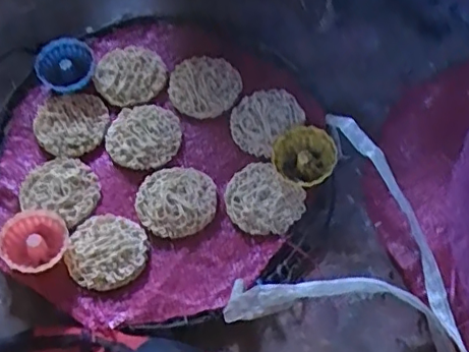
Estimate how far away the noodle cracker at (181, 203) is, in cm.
59.3
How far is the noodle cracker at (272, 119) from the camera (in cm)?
62.9
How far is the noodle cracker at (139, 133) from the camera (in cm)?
63.0
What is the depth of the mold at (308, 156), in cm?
59.6
